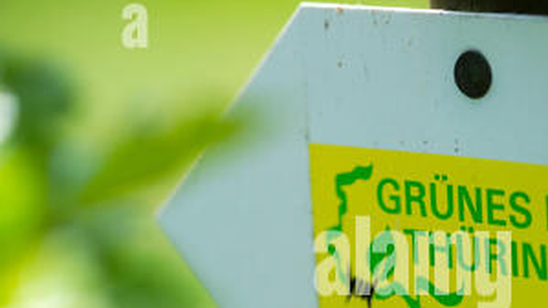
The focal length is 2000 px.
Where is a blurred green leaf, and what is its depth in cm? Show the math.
Pixel: (154, 156)
Edges: (81, 195), (239, 120)
Size in pixels = √((239 - 81)² + (195 - 120)²) = 175 px
True size ≈ 4.5 cm
Depth = focal length · true size / size in pixels = 2000 · 4.5 / 175 = 51.4 cm
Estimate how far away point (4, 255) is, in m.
0.526
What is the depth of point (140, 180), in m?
0.516
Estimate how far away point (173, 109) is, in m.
0.518
